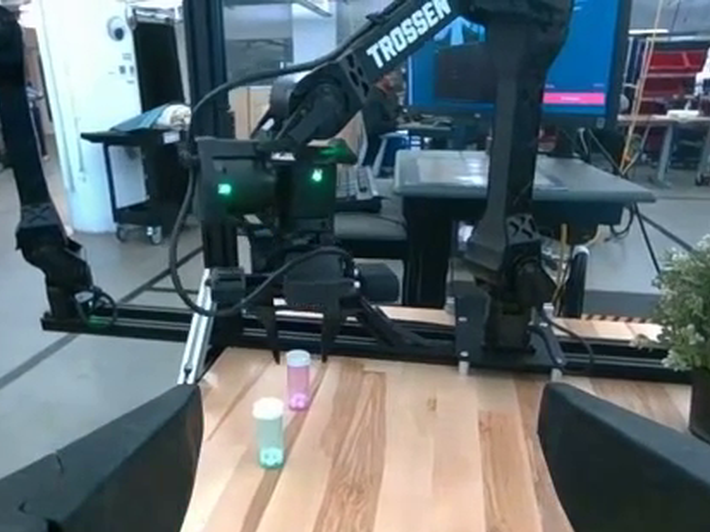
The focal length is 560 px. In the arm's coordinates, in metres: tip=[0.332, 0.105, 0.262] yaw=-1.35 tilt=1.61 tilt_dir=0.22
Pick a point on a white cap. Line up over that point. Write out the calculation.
White cap: pixel (270, 405)
Going straight down, the gripper lands: below the image
Gap right in the image ≈ -0.064 m
Gap up in the image ≈ 0.351 m
Image right, in the arm's axes = (cos(yaw), sin(yaw)) = (cos(-1.35), sin(-1.35)) = (0.219, -0.976)
Image up, in the arm's axes = (-sin(yaw), cos(yaw)) = (0.976, 0.219)
Move = gap right * image right + gap up * image up = -0.064 * (0.219, -0.976) + 0.351 * (0.976, 0.219) = (0.329, 0.139) m
New position = tip + move = (0.332, 0.105) + (0.329, 0.139) = (0.661, 0.244) m
Length of the move = sqrt(0.329^2 + 0.139^2) = 0.357 m
Lined up already (within 0.02 m)? 0.357 >= 0.02, so no
